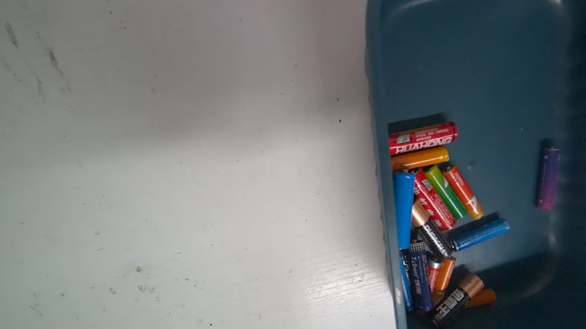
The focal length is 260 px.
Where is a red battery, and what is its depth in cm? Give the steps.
Pixel: (429, 198)
Edges: (415, 178), (449, 229)
Size in pixels = √((449 - 415)² + (229 - 178)²) = 61 px
Actual size ≈ 4.5 cm
Distance = focal length × actual size / size in pixels = 260 × 4.5 / 61 = 19.2 cm
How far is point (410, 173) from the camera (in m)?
0.184
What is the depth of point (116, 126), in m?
0.175
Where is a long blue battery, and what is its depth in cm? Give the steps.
Pixel: (416, 254)
Edges: (414, 240), (424, 311)
Size in pixels = √((424 - 414)² + (311 - 240)²) = 72 px
Actual size ≈ 5.0 cm
Distance = focal length × actual size / size in pixels = 260 × 5.0 / 72 = 18.1 cm
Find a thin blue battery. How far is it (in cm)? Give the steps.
Pixel: (402, 179)
Edges: (404, 173), (404, 249)
Size in pixels = 249 - 173 = 76 px
Actual size ≈ 5.0 cm
Distance = focal length × actual size / size in pixels = 260 × 5.0 / 76 = 17.1 cm
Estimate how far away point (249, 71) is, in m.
0.172
